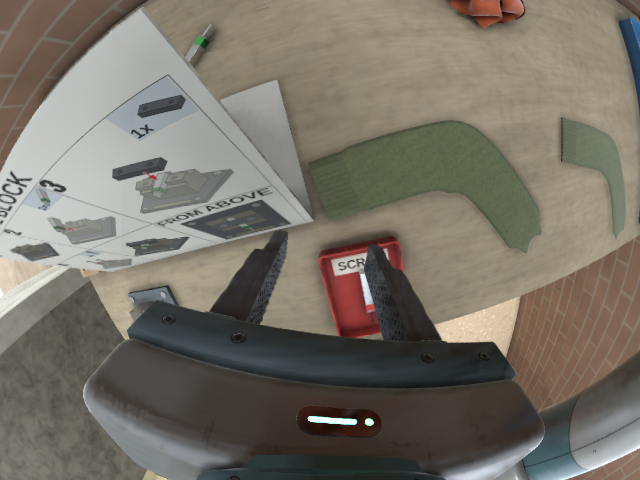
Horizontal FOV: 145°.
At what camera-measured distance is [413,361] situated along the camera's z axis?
0.07 metres

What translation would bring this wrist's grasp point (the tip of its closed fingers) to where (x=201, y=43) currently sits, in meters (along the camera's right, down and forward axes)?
(-0.164, -0.271, 0.032)

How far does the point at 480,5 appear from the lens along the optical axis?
179 mm

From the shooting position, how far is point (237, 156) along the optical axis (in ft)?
0.48

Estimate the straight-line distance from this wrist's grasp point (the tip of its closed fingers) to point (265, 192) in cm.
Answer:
7.2

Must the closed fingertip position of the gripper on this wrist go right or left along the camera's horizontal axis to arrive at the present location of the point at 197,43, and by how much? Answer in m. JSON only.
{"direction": "left", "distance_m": 0.170}

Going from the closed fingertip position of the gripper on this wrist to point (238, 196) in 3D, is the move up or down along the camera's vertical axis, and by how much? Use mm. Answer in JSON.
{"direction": "up", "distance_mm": 46}

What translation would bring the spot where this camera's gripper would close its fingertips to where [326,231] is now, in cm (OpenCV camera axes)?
(0.3, -2.1, 13.5)

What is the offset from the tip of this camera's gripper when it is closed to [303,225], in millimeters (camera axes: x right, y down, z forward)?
(-28, -29, 133)

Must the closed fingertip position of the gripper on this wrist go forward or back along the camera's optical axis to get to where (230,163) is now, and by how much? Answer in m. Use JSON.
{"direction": "back", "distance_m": 0.056}

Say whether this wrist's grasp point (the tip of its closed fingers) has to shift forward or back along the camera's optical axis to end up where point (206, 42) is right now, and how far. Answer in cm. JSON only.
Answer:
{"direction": "forward", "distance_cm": 3.9}

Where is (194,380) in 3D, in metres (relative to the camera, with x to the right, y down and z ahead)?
(-0.030, 0.034, 0.049)

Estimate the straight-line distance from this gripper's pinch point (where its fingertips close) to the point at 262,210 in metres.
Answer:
0.09

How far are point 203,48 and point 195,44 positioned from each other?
14 mm

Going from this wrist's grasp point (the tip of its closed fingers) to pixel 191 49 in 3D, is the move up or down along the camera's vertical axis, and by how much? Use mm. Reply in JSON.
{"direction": "up", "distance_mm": 266}

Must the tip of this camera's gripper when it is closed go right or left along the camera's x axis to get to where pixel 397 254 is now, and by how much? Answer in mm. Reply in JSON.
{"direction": "right", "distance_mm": 101}

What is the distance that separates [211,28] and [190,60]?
54mm

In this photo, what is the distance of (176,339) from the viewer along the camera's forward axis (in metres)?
0.06

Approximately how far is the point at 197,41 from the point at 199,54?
0.02 metres

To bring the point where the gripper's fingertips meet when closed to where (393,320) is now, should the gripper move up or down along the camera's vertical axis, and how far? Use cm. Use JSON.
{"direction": "down", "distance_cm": 3.0}
